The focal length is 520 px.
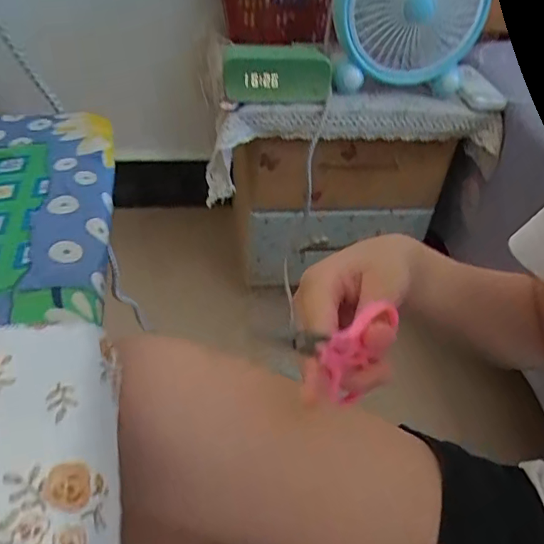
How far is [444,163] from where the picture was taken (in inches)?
34.94

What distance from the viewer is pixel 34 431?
0.226 metres

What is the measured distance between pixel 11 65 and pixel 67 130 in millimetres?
58

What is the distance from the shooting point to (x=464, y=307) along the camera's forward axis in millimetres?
426

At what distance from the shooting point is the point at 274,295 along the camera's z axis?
1.025 metres

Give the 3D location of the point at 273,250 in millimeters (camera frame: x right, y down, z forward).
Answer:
(3, -39, 958)

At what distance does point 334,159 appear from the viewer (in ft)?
2.721

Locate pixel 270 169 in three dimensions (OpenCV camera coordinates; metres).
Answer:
(-0.003, -0.163, 0.823)

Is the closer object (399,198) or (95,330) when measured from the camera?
(95,330)

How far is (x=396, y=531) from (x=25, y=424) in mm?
257

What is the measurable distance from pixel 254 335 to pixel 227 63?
1.755 ft

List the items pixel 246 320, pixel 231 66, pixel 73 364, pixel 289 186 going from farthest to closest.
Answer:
pixel 246 320 → pixel 289 186 → pixel 231 66 → pixel 73 364

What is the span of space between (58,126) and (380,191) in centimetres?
61.6

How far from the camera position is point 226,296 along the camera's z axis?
0.980 m

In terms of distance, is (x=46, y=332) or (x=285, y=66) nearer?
(x=46, y=332)

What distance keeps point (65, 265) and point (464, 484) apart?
1.016ft

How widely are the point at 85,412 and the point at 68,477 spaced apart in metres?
0.032

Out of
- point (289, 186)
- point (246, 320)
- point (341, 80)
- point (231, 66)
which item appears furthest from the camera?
point (246, 320)

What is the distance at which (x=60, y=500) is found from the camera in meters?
0.207

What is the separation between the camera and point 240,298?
39.09 inches

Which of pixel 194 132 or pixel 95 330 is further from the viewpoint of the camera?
pixel 194 132

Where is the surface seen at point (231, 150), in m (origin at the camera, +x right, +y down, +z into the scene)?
(-0.058, -0.175, 0.747)

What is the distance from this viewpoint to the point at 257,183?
2.730ft
